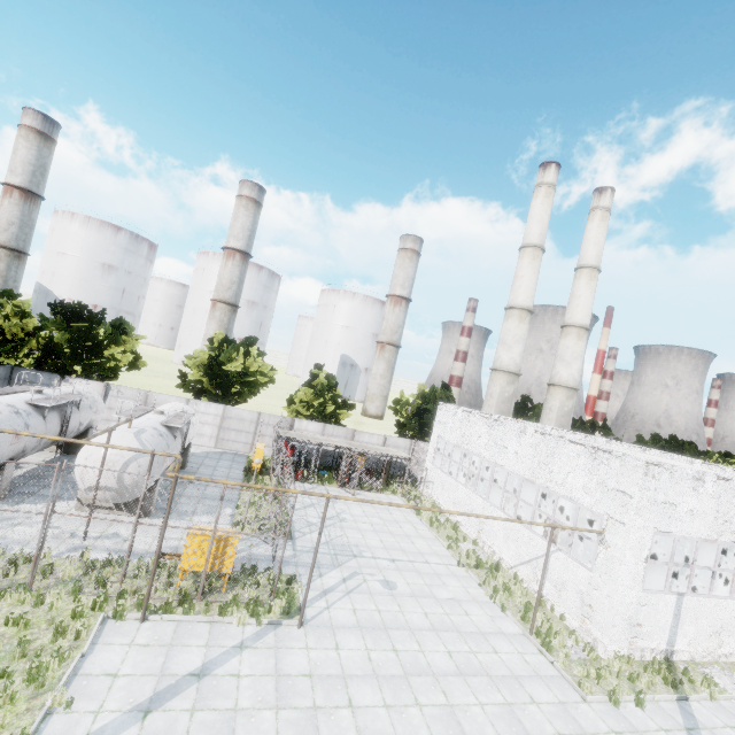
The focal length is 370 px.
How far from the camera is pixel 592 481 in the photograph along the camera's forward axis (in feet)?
54.4

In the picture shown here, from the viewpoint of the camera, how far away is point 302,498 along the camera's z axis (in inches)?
949

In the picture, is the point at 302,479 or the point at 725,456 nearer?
the point at 302,479

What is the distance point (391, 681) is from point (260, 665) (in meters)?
3.91

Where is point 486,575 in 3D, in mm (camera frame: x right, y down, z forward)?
(5898, 10342, 18234)

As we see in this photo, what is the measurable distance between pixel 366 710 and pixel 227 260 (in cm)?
7595

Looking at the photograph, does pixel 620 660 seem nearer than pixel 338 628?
No

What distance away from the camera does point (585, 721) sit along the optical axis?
11141mm

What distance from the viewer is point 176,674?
9.66 metres

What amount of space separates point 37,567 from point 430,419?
102 ft

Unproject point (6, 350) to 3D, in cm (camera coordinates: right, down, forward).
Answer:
(-2588, -119, 2633)

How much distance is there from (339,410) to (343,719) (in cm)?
2502

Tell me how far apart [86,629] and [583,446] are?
64.5 ft

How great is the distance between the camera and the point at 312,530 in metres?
19.9

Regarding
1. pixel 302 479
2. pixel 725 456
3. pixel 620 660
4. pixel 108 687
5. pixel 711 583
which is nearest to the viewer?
pixel 108 687

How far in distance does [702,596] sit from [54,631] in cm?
2376

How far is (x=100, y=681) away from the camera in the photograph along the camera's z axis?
902cm

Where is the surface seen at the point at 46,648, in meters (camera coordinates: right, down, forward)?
(-8.36, 7.31, 9.57)

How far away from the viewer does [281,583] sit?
1451 centimetres

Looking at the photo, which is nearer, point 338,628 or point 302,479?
point 338,628

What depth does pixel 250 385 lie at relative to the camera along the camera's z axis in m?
34.4

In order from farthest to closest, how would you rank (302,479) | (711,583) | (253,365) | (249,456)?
1. (253,365)
2. (249,456)
3. (302,479)
4. (711,583)

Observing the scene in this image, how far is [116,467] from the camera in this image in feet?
49.8
